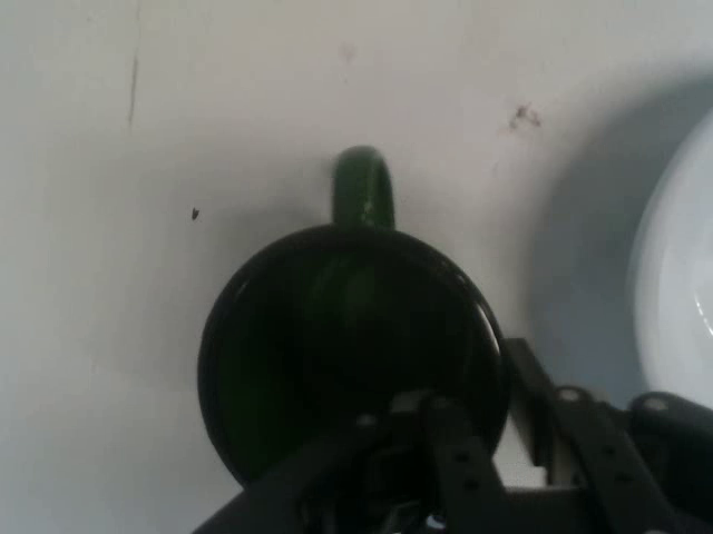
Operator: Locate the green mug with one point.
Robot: (335, 335)
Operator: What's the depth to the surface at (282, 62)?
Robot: Roughly 9.8 inches.
